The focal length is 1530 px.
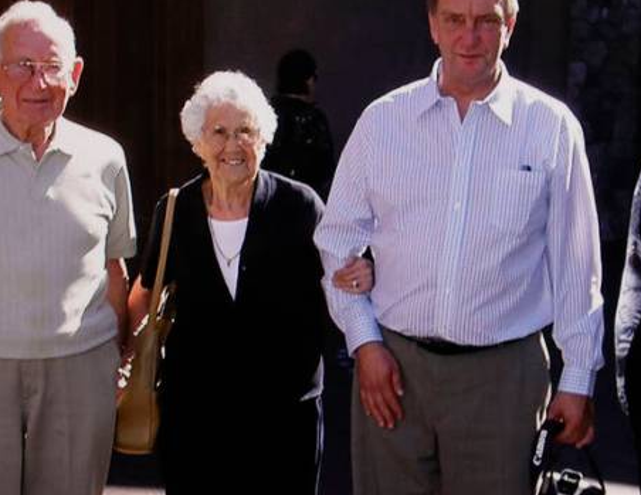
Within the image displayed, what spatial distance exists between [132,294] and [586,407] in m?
1.17

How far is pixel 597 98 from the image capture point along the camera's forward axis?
15.6 metres

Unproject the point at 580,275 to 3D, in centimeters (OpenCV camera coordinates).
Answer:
(56, 6, 332)

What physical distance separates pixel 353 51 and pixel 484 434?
10108mm

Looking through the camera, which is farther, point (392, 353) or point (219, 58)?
point (219, 58)

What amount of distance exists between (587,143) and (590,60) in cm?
84

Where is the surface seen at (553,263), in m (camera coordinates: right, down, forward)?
(0.51, 0.03, 3.36)

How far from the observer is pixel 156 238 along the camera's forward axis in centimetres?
373

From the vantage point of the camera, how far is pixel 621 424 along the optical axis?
7.42 metres

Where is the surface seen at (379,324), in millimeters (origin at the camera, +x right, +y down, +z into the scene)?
(133, 173, 3449)

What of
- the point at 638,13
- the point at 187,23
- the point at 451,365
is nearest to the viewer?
the point at 451,365

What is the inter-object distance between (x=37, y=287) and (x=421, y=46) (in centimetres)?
1139

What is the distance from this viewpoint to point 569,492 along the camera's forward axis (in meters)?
3.25

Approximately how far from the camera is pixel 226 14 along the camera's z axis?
11406 mm

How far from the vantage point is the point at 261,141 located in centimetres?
367

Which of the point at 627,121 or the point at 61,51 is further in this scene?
the point at 627,121

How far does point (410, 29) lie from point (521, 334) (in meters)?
11.1

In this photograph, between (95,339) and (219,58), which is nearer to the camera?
(95,339)

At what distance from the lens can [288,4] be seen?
1214cm

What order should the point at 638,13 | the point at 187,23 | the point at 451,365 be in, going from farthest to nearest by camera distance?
the point at 638,13 → the point at 187,23 → the point at 451,365

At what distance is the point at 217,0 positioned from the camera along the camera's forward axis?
445 inches

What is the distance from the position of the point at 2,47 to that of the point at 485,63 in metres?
1.06

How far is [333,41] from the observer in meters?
12.9
